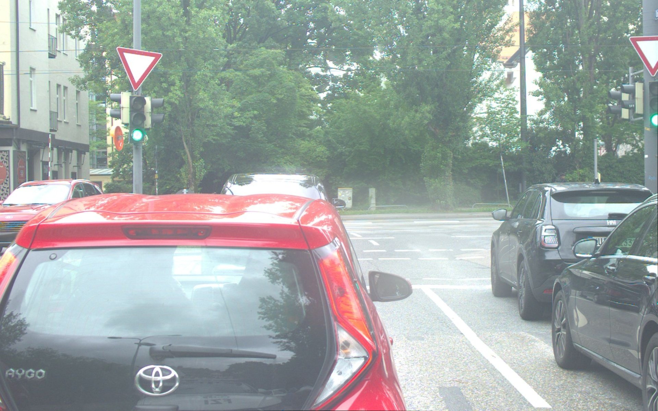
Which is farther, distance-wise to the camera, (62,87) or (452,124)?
(62,87)

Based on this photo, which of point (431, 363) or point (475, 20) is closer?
point (431, 363)

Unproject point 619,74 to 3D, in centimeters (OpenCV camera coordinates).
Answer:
(1455, -624, 5833)

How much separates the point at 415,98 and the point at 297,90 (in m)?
8.84

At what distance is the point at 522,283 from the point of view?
46.1 ft

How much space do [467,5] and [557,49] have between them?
10585mm

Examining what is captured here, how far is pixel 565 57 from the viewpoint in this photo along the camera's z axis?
6004 cm

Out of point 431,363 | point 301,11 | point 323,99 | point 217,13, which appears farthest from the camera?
point 323,99

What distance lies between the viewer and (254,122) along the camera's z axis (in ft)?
190

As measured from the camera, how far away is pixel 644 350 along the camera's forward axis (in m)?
7.48

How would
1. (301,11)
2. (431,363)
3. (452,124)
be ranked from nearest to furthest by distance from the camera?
(431,363), (452,124), (301,11)

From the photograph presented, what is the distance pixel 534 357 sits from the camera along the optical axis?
10.4 m

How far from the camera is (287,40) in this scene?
242 feet

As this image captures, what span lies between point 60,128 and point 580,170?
94.8 ft

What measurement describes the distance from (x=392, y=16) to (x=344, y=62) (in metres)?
24.1

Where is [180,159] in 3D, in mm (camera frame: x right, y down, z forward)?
(-7433, -2112, 59475)

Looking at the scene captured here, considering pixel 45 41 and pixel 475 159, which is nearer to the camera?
pixel 475 159

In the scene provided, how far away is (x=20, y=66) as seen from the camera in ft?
195

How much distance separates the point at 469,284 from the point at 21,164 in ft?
150

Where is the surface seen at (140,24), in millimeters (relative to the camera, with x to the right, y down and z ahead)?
(-8119, -7651, 51156)

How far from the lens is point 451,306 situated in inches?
564

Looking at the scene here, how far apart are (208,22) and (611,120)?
75.3ft

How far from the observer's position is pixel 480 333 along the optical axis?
11968mm
